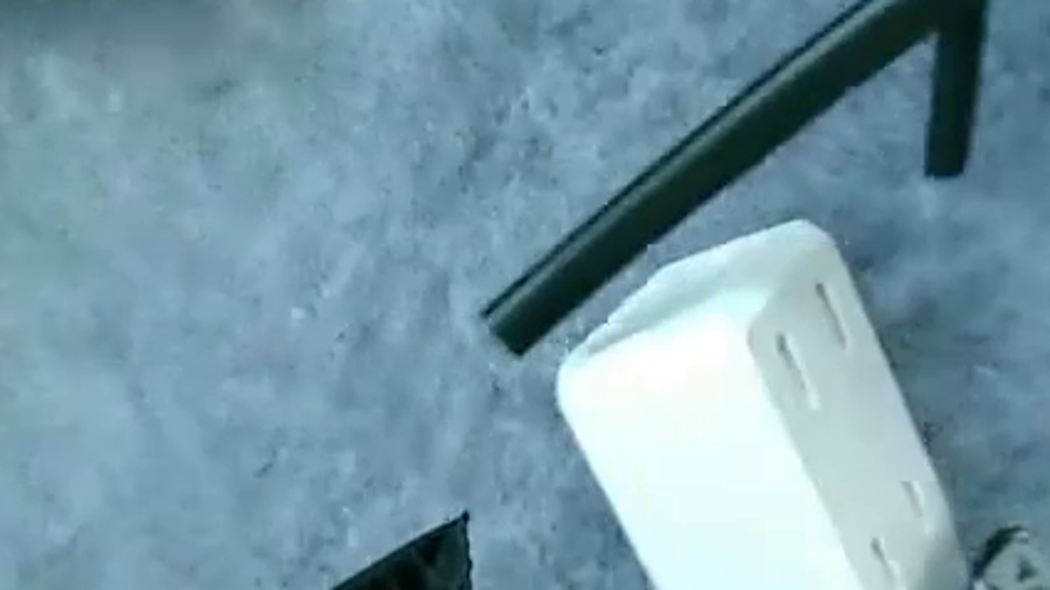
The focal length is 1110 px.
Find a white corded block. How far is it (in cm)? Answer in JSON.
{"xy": [735, 408], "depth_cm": 10.0}
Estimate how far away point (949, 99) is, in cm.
11.4
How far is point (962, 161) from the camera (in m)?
0.12
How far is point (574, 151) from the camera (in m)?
0.12
